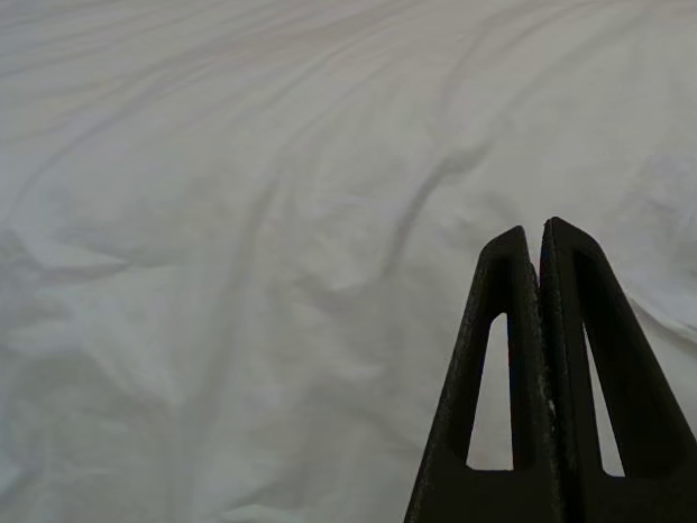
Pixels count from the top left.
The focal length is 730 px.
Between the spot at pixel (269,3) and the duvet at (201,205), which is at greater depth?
The spot at pixel (269,3) is farther.
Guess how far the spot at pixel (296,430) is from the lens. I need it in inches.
Roughly 17.6 in.
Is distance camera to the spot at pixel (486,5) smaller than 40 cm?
No.
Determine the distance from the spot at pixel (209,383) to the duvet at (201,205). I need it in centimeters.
Approximately 11.3 cm.
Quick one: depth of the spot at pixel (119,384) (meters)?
That's 0.464 m.
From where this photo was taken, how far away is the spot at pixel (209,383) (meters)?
I'd estimate 0.455 m.
